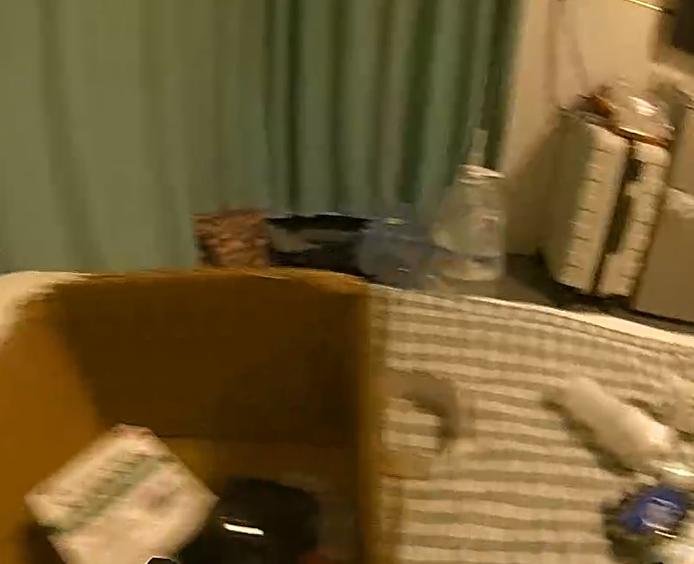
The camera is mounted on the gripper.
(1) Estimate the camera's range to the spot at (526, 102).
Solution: 1.77 meters
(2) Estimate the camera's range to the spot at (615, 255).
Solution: 1.56 meters
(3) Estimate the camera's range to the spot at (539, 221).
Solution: 1.94 meters
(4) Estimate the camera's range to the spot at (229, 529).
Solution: 0.22 meters
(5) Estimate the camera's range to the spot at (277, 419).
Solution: 0.35 meters
